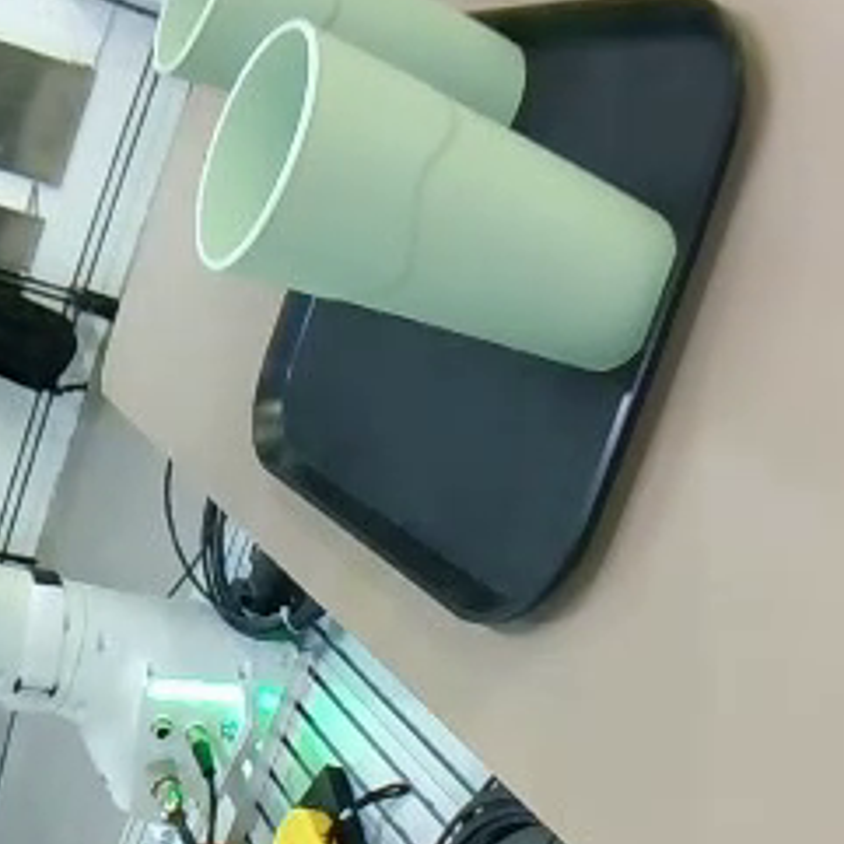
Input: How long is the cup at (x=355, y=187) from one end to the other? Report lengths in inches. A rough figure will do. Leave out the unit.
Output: 7
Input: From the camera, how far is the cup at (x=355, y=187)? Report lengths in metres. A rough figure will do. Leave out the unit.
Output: 0.37
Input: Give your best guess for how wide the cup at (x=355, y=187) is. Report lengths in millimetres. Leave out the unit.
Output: 73
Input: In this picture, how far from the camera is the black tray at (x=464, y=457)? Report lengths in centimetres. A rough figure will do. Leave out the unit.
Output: 55
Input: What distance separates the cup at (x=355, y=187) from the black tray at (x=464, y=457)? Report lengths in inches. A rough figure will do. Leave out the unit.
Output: 8
